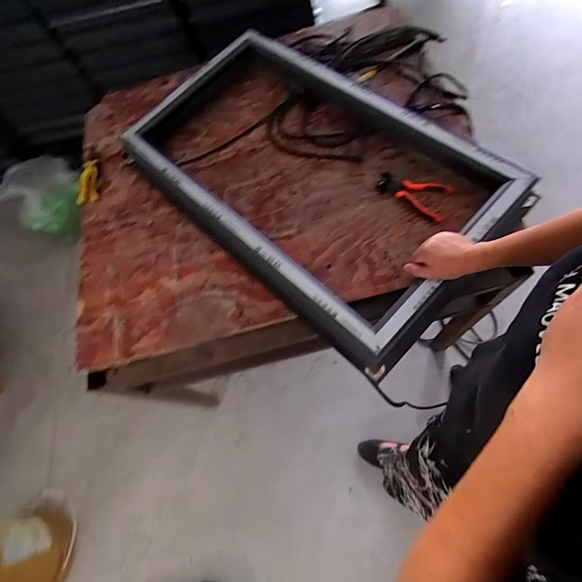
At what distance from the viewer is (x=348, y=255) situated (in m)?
0.781

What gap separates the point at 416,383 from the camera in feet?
4.299

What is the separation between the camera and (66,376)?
59.44 inches

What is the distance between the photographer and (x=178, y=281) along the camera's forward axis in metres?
0.824

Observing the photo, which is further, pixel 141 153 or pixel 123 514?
pixel 123 514

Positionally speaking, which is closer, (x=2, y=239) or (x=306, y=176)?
(x=306, y=176)

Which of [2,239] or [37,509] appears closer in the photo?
[37,509]

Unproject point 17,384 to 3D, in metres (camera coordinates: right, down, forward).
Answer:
(-1.119, 0.385, 1.422)

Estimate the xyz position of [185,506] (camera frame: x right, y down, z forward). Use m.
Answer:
(-0.398, 0.808, 1.303)

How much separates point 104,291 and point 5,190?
4.326ft

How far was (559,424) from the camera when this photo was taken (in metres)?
0.200

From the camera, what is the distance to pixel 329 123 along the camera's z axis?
932 millimetres

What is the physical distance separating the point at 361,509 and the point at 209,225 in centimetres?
110.7

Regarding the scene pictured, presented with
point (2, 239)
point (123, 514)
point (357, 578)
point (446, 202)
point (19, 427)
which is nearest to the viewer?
point (446, 202)

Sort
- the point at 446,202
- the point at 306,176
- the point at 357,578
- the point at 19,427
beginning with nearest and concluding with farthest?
the point at 446,202, the point at 306,176, the point at 357,578, the point at 19,427

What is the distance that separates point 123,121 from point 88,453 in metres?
1.216

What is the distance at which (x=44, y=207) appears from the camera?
1.674 meters

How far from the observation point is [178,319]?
783 mm

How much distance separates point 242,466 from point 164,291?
0.888 metres

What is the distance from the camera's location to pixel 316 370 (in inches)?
56.82

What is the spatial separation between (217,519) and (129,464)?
393 mm

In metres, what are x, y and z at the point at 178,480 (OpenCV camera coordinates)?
(-0.431, 0.726, 1.330)

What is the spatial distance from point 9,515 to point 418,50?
203.7 cm
